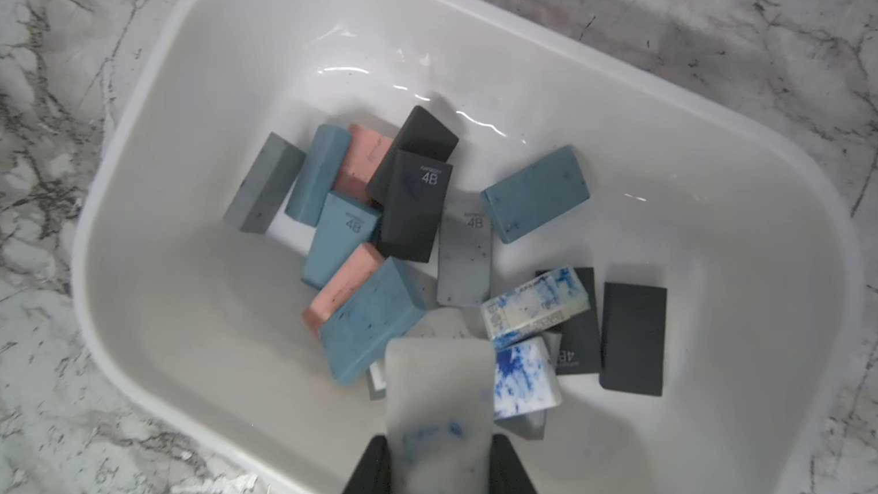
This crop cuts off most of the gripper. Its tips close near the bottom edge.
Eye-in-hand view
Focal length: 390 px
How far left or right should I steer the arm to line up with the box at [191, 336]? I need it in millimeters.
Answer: 104 mm to the left
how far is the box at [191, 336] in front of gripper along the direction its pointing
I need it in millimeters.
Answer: 63 mm
